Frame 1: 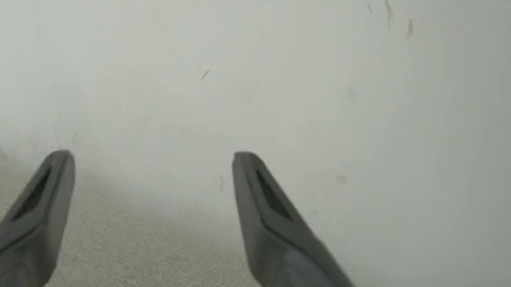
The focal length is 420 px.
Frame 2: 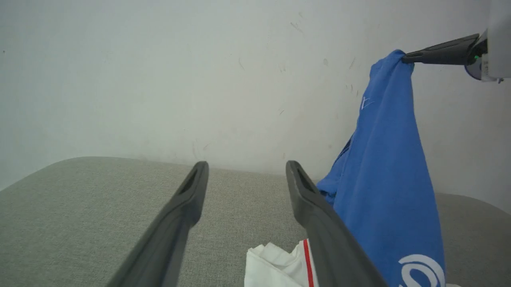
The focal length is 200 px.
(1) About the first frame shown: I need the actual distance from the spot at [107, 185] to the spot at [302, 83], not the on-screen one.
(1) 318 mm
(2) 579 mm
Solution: 1
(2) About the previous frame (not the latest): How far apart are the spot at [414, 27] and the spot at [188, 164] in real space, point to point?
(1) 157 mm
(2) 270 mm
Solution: 2
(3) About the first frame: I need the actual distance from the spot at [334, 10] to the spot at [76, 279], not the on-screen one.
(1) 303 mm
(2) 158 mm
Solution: 1
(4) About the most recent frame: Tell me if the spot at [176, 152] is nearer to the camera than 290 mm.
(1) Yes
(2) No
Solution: 2
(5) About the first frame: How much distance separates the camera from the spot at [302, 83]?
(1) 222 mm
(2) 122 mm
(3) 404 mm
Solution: 3
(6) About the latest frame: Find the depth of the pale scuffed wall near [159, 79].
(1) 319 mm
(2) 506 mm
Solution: 2
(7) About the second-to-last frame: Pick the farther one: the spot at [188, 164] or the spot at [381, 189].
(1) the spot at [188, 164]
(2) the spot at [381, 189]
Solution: 1
